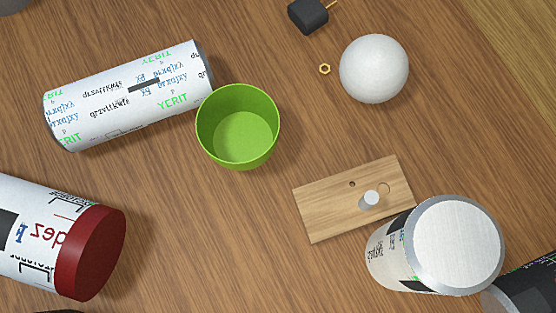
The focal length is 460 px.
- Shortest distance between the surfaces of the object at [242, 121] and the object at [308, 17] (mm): 82
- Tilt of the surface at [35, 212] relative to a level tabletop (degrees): 26
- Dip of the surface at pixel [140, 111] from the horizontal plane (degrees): 57
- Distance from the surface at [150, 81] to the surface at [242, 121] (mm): 84
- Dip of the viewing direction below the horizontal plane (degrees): 75
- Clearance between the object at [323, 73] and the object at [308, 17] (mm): 30
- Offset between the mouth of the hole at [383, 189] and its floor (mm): 3
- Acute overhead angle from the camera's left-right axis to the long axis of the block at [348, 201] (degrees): 19
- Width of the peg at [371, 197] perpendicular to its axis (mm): 11
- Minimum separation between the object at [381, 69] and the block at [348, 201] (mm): 44
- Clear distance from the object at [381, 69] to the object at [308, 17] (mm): 40
